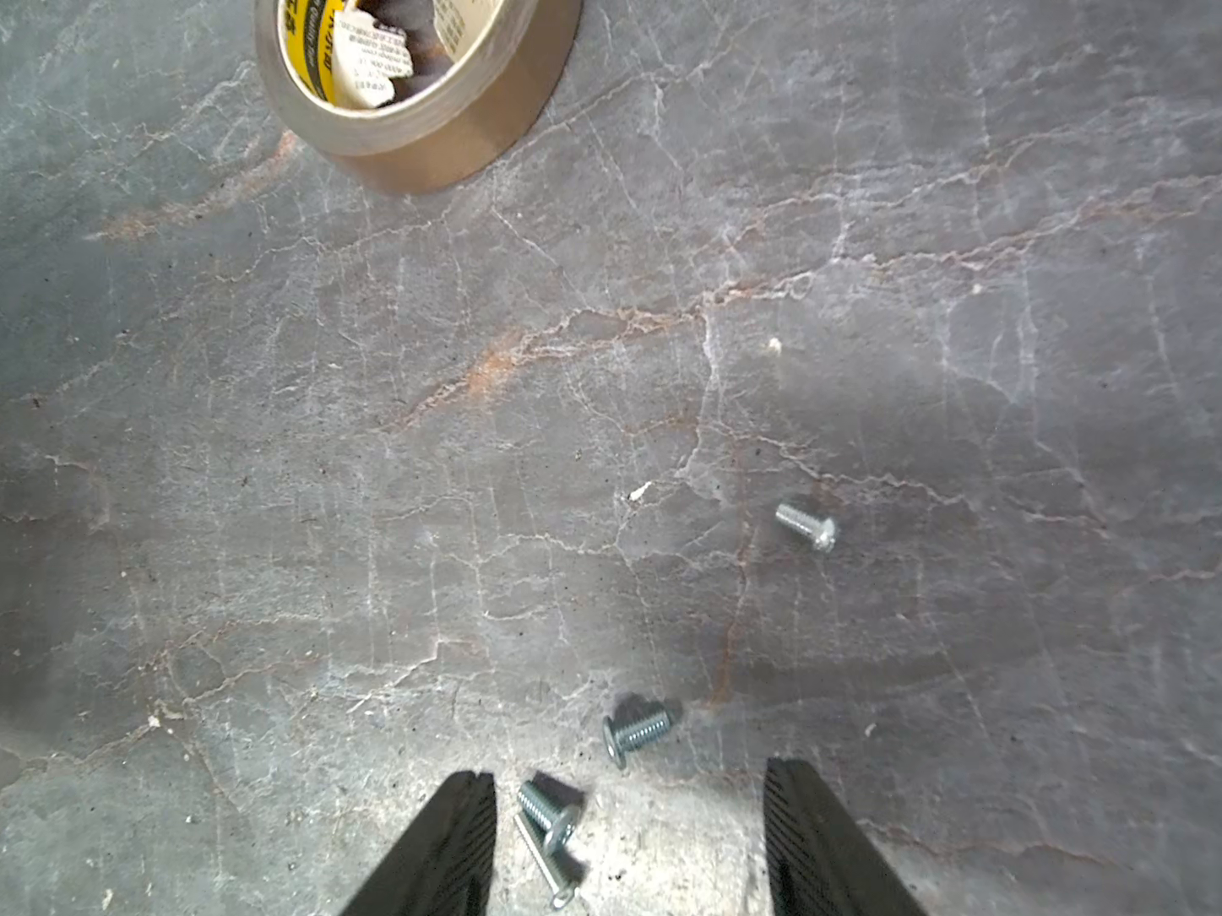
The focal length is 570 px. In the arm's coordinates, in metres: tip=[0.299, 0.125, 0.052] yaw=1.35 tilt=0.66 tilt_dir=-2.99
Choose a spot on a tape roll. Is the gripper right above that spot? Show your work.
Tape roll: pixel (413, 145)
Going straight down, the gripper lands at: (682, 739)
Gap right in the image ≈ -0.070 m
Gap up in the image ≈ 0.145 m
Image right, in the arm's axes = (cos(yaw), sin(yaw)) = (cos(1.35), sin(1.35)) = (0.219, 0.976)
Image up, in the arm's axes = (-sin(yaw), cos(yaw)) = (-0.976, 0.219)
Move = gap right × image right + gap up × image up = -0.070 × (0.219, 0.976) + 0.145 × (-0.976, 0.219) = (-0.157, -0.037) m
New position = tip + move = (0.299, 0.125) + (-0.157, -0.037) = (0.142, 0.088) m
Distance to move = √((-0.157)² + (-0.037)²) = 0.161 m
Lined up (within 0.02 m)? 0.161 ≥ 0.02, so no
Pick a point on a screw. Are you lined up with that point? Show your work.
Screw: pixel (818, 529)
Going straight down, the gripper lands at: (682, 739)
Gap right in the image ≈ 0.033 m
Gap up in the image ≈ 0.046 m
Image right, in the arm's axes = (cos(yaw), sin(yaw)) = (cos(1.35), sin(1.35)) = (0.219, 0.976)
Image up, in the arm's axes = (-sin(yaw), cos(yaw)) = (-0.976, 0.219)
Move = gap right × image right + gap up × image up = 0.033 × (0.219, 0.976) + 0.046 × (-0.976, 0.219) = (-0.038, 0.042) m
New position = tip + move = (0.299, 0.125) + (-0.038, 0.042) = (0.261, 0.167) m
Distance to move = √((-0.038)² + 0.042²) = 0.057 m
Lined up (within 0.02 m)? 0.057 ≥ 0.02, so no
